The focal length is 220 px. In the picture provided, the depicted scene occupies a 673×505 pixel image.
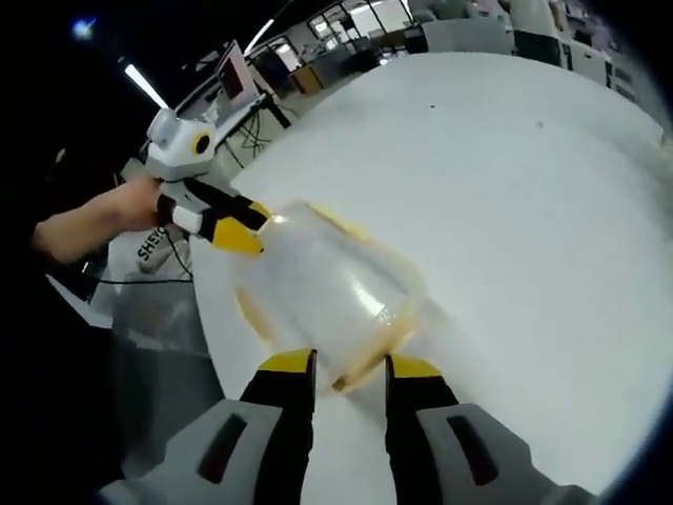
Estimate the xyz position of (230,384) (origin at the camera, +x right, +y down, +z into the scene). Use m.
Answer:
(-0.152, 0.171, 0.234)

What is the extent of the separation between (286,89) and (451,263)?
5870 mm

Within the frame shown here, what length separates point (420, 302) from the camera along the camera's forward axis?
187 mm

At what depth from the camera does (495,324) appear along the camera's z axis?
0.474 ft

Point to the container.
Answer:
(337, 285)

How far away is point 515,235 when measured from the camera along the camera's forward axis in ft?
0.551

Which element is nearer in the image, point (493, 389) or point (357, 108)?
point (493, 389)

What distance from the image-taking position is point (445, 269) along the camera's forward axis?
19.0 cm

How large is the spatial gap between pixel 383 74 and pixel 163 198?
81.9 cm

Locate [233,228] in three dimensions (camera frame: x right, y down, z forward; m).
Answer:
(-0.102, -0.025, 0.187)

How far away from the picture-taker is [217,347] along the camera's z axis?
279 millimetres

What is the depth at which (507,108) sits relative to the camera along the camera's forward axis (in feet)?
0.825

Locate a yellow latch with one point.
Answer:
(368, 358)

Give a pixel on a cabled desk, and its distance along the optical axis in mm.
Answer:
(238, 118), 569 mm

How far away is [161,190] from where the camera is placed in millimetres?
163

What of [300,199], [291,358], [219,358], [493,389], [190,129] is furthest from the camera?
[300,199]

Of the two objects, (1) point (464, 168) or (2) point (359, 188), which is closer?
(1) point (464, 168)

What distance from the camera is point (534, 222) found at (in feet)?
0.530

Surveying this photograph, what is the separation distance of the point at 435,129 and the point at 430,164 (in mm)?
96

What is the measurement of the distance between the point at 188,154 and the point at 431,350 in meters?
0.296
